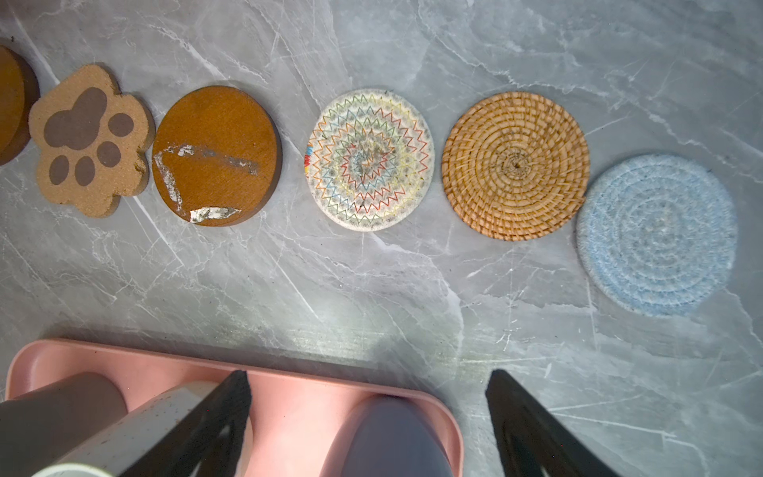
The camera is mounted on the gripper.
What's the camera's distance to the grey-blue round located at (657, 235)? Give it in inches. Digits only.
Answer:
7.5
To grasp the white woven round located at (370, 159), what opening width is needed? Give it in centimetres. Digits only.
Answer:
10.2
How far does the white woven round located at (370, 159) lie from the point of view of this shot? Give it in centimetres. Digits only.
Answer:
21.2
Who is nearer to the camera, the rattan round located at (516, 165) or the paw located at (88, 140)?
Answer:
rattan round
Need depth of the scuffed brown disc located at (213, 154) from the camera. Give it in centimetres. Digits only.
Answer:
22.0
